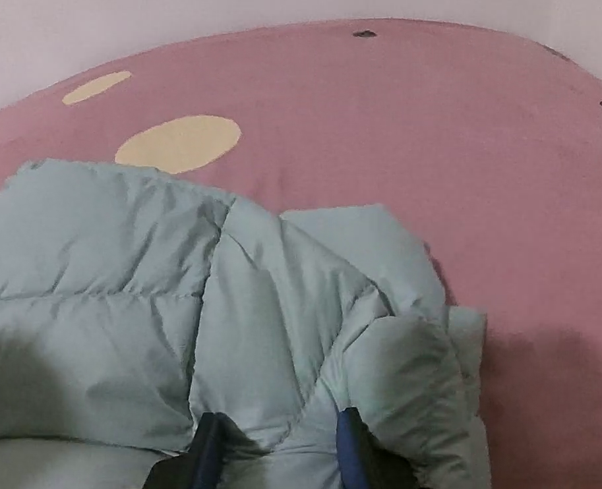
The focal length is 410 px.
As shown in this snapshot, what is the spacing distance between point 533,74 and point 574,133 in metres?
0.159

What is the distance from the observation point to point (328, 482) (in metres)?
0.087

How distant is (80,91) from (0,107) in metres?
0.294

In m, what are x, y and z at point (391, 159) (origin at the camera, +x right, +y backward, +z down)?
(0.054, -0.236, -0.052)

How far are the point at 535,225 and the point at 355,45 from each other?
34.2cm

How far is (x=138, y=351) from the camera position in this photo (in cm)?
11.1

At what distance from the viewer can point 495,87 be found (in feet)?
1.112

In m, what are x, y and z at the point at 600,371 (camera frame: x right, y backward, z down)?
(0.119, -0.121, 0.042)

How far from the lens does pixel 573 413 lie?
0.110 meters

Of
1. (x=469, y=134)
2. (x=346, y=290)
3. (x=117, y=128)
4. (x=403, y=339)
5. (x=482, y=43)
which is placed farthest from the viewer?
(x=482, y=43)

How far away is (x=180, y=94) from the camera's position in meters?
0.367

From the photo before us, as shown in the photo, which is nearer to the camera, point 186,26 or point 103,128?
point 103,128

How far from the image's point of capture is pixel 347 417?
94mm

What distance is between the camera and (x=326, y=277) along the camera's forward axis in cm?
12.6

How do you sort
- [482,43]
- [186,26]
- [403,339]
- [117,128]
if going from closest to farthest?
[403,339]
[117,128]
[482,43]
[186,26]

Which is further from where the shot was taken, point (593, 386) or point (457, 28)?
point (457, 28)

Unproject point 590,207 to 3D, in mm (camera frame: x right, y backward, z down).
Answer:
(173, -199, -32)

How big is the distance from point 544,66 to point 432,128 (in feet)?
1.028

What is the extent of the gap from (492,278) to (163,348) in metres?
0.134

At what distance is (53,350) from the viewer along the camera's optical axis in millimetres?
109

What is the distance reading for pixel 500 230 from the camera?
0.184m

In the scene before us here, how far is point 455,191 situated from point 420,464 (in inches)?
6.31

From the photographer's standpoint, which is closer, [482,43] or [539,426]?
[539,426]
